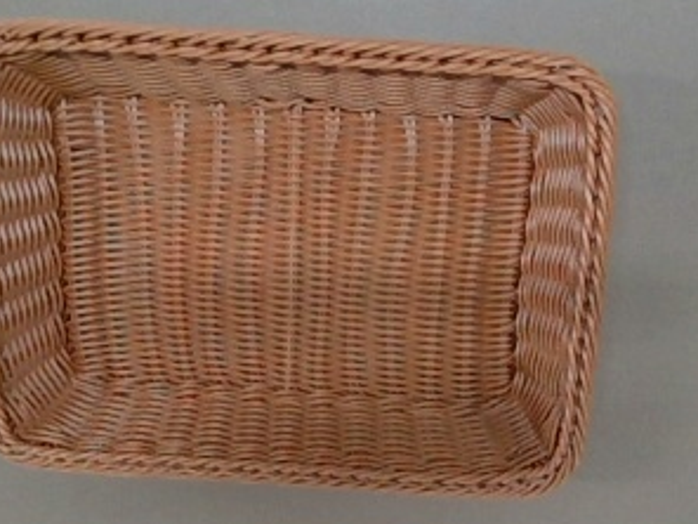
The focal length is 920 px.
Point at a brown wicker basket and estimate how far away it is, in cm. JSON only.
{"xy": [258, 258], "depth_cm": 55.0}
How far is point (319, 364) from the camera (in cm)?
56.7
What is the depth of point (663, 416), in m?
0.575
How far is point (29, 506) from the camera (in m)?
0.596
